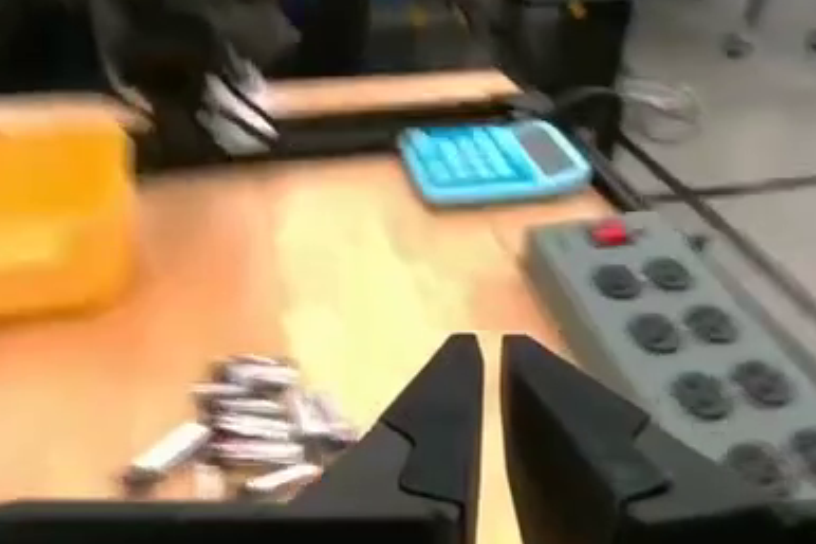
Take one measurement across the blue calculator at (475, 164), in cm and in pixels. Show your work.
True span ≈ 15.6 cm
Edges: (408, 169), (581, 157)
Span in the image = √((581 − 408)² + (169 − 157)²) = 173 px
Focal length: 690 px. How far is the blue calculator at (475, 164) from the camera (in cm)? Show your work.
Distance from the camera = focal length × true span ÷ span in the image = 690 × 15.6 ÷ 173 = 62.2 cm
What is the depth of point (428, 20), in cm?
201.5
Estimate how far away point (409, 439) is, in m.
0.070
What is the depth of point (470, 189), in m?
0.577
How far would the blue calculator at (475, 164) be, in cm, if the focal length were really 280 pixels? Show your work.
Distance from the camera = focal length × true span ÷ span in the image = 280 × 15.6 ÷ 173 = 25.2 cm
